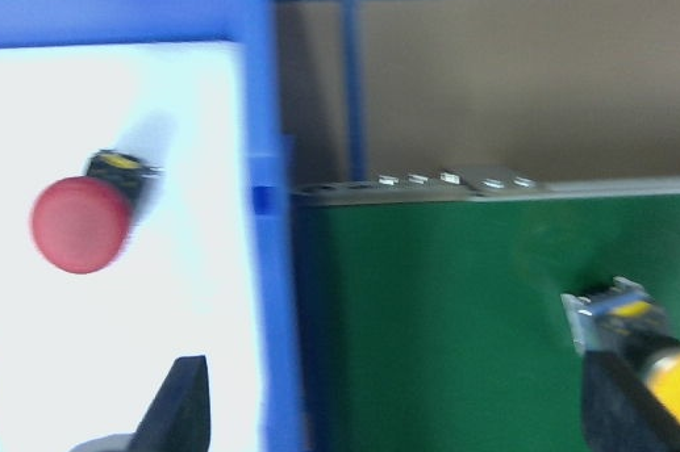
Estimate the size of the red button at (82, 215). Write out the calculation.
Real size ≈ 3.7 cm
Edges: (59, 268), (98, 180)
Size in the image = sqrt((98 - 59)^2 + (268 - 180)^2) = 96 px
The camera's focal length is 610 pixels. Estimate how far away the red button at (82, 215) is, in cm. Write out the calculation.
Distance = focal length * real size / size in the image = 610 * 3.7 / 96 = 23.5 cm
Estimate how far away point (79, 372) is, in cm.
31.9
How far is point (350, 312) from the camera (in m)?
0.281
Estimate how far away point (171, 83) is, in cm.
30.1
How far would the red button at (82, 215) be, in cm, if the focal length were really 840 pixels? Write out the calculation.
Distance = focal length * real size / size in the image = 840 * 3.7 / 96 = 32.4 cm
